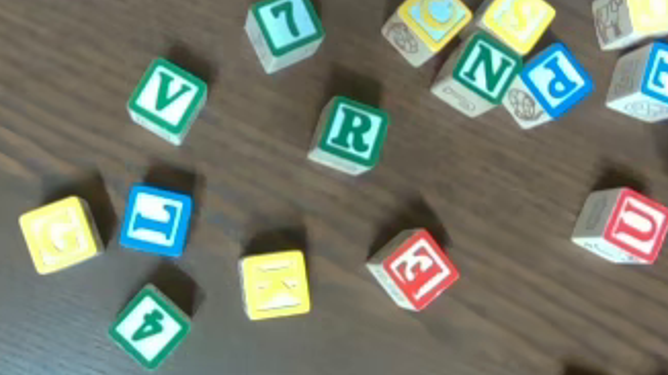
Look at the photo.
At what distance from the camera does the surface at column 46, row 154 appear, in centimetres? about 33.3cm
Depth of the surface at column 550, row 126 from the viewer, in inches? about 15.5in
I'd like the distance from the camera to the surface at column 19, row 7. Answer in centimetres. about 33.8cm
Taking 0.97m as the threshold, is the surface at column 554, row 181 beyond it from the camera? no
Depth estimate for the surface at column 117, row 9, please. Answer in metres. about 0.349m
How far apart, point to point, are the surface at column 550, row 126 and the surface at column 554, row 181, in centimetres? about 3.1cm
